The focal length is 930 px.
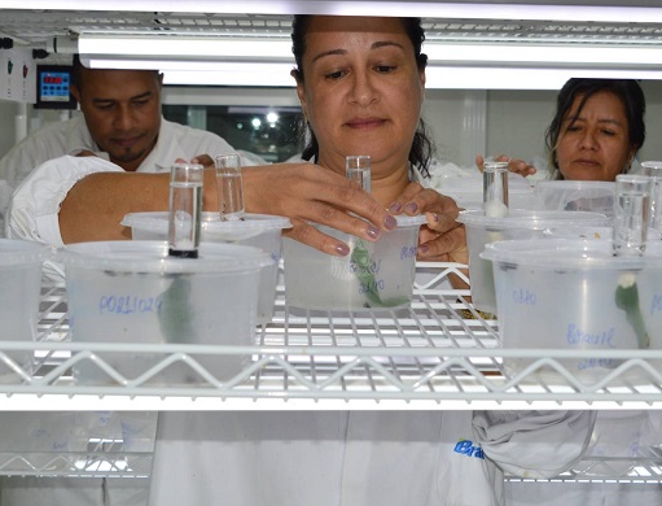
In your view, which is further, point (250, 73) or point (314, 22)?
point (250, 73)

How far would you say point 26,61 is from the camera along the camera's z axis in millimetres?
2307

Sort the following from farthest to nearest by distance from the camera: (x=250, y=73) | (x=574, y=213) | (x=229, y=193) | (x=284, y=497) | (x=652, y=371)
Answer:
(x=250, y=73), (x=284, y=497), (x=574, y=213), (x=229, y=193), (x=652, y=371)

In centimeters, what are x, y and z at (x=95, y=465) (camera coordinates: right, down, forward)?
(-48, 43, 191)

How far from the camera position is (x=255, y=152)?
529 cm

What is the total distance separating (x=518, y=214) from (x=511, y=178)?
1.36 feet

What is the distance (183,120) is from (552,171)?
3.18 metres

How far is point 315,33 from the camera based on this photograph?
1373 mm

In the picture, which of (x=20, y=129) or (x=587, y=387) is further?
(x=20, y=129)

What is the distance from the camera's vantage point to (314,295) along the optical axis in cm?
93

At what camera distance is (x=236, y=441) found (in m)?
1.37

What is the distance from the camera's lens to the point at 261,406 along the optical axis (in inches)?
26.3

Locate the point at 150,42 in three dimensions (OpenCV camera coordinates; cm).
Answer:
(-30, -35, 154)

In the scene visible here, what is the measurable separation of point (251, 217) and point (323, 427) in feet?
1.69

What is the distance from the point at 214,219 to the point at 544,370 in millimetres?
343

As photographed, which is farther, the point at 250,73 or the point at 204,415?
the point at 250,73

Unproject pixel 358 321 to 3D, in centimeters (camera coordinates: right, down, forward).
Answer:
(3, 6, 88)

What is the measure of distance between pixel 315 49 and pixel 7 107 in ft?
9.23

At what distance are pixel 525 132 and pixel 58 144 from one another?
289 cm

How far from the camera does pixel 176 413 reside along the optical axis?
1.35 metres

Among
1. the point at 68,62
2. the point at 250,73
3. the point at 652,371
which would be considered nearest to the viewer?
the point at 652,371

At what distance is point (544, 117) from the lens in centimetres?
527

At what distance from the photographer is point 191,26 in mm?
1376
